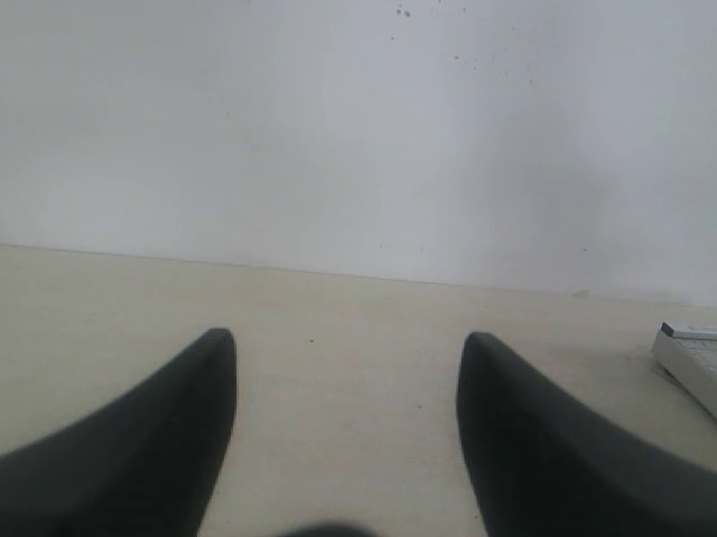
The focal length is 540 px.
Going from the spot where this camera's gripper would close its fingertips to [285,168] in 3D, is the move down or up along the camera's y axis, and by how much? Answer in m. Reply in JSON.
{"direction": "up", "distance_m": 0.119}

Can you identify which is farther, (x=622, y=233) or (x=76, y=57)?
(x=622, y=233)

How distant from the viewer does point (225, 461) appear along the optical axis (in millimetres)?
400

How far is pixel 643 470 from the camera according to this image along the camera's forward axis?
0.066 metres

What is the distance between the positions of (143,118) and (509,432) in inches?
23.99

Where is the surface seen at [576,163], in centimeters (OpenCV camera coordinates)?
(27.1, -9.7, 65.3)

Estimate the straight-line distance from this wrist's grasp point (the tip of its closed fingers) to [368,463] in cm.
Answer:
32.0

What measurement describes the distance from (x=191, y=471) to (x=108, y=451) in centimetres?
2.5

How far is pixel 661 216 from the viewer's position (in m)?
0.684

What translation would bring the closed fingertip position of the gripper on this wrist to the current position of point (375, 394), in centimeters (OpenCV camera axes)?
(2.3, 10.7, 36.7)

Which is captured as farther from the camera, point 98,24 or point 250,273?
point 250,273

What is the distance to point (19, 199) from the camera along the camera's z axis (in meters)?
0.649

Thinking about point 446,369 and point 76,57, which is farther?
point 76,57

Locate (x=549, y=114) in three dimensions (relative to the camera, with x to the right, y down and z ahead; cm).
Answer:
(23.0, -15.0, 62.8)

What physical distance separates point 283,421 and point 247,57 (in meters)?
0.384

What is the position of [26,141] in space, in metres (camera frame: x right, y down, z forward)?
(-0.369, -0.117, 0.621)

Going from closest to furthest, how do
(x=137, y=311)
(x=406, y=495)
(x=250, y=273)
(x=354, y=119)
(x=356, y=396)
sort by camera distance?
(x=406, y=495) → (x=356, y=396) → (x=137, y=311) → (x=354, y=119) → (x=250, y=273)

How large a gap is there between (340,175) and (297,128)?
2.93 inches

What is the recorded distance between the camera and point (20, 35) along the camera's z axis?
57.6cm

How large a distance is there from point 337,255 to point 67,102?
354 millimetres

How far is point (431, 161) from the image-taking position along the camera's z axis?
0.644m

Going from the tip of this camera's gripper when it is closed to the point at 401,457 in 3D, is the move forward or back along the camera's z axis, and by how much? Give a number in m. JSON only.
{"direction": "forward", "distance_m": 0.299}

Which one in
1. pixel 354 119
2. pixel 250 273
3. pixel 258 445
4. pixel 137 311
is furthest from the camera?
pixel 250 273

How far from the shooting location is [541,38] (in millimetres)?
595

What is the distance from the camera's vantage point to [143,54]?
588 mm

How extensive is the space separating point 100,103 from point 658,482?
25.77 inches

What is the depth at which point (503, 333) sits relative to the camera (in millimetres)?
611
